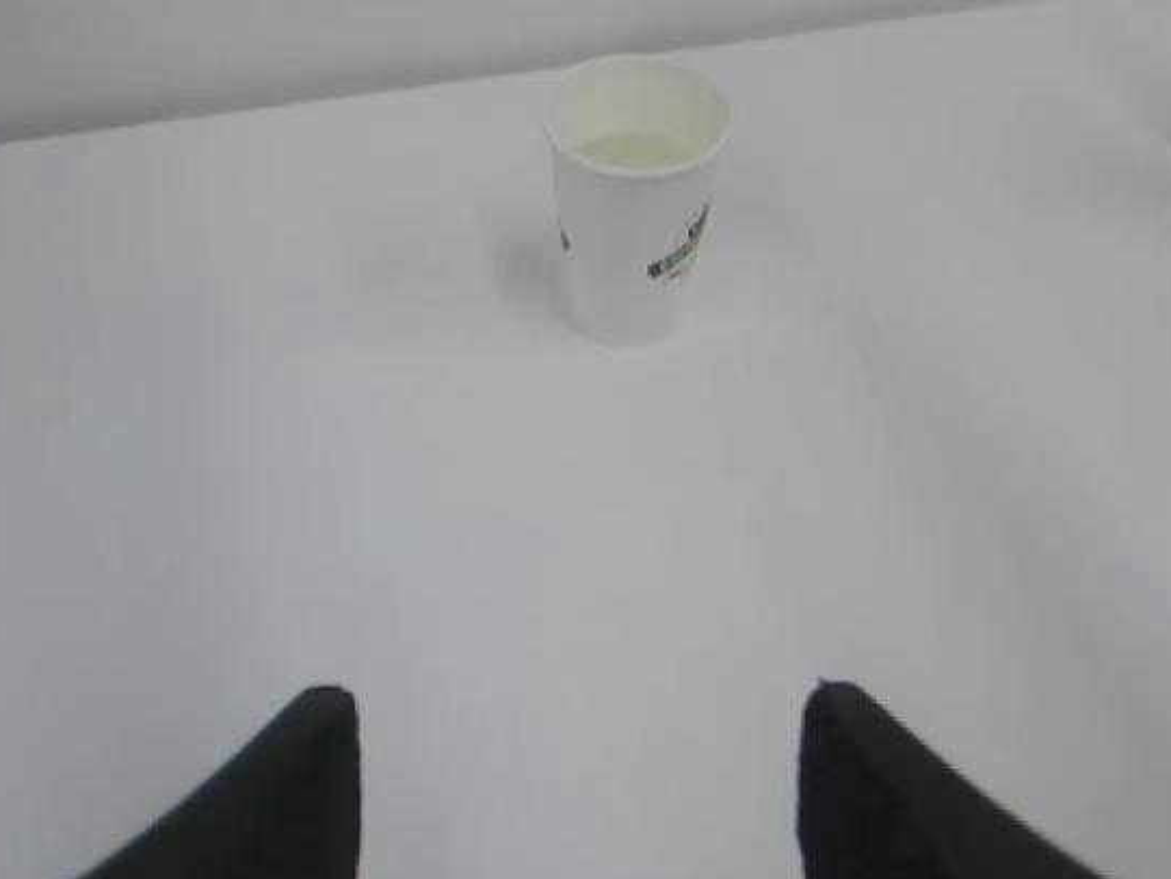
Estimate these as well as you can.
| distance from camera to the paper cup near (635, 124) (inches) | 19.5 |
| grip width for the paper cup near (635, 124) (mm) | 67 |
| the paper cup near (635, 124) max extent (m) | 0.129 |
